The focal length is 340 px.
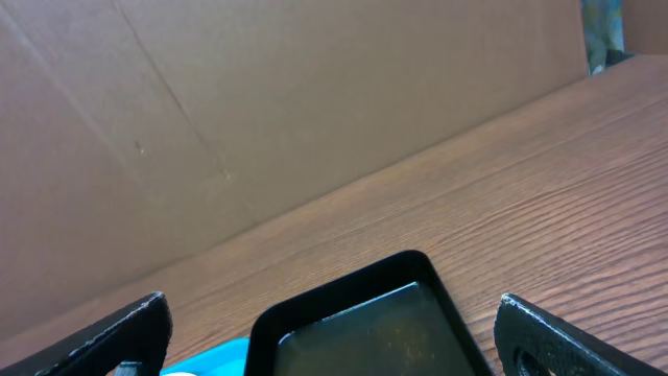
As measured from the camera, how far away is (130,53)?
0.52 meters

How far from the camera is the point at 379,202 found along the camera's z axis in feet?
1.77

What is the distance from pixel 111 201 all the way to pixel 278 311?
0.45m

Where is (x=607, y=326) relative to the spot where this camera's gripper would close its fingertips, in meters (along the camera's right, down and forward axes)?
(0.197, 0.064, 0.144)

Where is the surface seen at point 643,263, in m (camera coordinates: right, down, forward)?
(0.247, 0.061, 0.266)

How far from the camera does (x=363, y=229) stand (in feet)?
1.61

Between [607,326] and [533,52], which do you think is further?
[533,52]

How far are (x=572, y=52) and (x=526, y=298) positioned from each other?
510 mm

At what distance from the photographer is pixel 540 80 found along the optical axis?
598 mm

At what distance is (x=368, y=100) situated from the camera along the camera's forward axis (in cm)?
58.5

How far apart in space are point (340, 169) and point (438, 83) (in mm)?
229

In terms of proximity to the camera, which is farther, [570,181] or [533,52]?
[533,52]

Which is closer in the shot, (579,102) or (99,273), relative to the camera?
(579,102)

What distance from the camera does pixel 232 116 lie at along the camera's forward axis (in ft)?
1.88

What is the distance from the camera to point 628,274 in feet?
0.87

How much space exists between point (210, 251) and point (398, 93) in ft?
1.51

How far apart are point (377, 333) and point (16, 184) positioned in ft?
2.22

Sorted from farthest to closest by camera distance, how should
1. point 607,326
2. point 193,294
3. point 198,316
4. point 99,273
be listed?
1. point 99,273
2. point 193,294
3. point 198,316
4. point 607,326

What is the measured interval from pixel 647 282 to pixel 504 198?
16.8 centimetres

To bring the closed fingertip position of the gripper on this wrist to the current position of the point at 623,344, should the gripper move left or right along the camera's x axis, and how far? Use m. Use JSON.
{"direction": "right", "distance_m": 0.197}

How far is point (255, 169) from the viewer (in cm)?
61.7

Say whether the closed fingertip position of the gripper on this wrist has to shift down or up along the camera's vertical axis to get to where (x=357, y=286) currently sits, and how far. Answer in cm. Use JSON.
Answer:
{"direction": "down", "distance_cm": 6.7}

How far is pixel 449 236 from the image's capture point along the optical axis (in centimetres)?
39.4

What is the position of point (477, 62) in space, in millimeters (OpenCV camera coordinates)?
(250, -213, 575)

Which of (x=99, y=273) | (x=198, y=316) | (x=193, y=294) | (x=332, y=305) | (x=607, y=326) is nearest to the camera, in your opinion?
(x=607, y=326)

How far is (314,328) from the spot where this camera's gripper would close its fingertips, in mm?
281

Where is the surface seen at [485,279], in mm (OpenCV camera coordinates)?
(147, 88, 320)
